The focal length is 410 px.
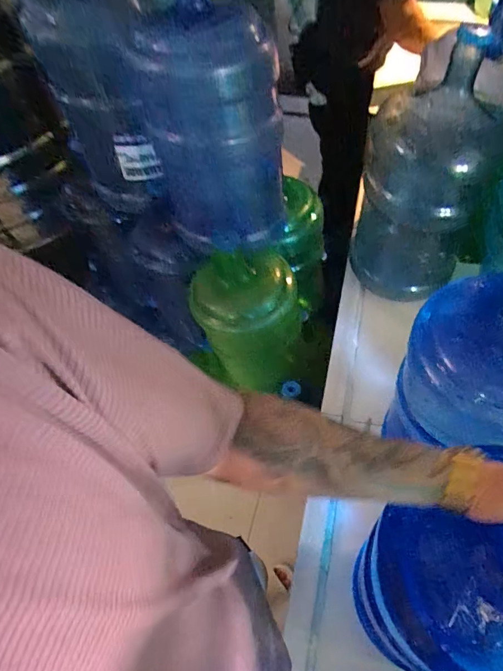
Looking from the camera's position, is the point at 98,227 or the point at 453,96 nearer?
the point at 453,96

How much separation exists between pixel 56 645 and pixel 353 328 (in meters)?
0.918

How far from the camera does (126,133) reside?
0.954 metres

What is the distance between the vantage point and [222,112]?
2.723 ft

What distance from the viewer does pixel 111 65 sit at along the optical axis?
0.849 meters

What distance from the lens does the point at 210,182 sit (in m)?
0.998

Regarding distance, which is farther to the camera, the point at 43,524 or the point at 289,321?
the point at 289,321

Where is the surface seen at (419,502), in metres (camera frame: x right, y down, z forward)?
(0.149, 0.150, 0.317)

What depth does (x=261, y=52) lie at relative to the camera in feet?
2.536

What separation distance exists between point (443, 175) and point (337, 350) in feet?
1.321

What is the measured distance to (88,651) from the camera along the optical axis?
175 mm

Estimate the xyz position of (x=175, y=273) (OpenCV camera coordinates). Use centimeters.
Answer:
(-16.7, -12.5, 106.4)

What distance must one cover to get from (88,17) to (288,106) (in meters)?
1.895

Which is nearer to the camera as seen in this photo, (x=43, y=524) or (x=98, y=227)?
(x=43, y=524)

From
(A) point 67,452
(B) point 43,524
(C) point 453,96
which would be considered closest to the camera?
(B) point 43,524

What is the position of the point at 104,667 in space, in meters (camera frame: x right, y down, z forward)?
(-0.073, 0.167, 0.184)

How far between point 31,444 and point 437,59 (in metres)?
1.203

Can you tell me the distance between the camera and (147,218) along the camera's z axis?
1101 millimetres

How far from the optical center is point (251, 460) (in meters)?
0.338

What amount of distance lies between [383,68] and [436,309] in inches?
49.78

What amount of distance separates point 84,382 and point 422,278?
0.890m

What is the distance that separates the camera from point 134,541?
0.225 meters

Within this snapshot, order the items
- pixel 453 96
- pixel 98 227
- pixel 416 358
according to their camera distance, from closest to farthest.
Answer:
pixel 416 358 → pixel 453 96 → pixel 98 227
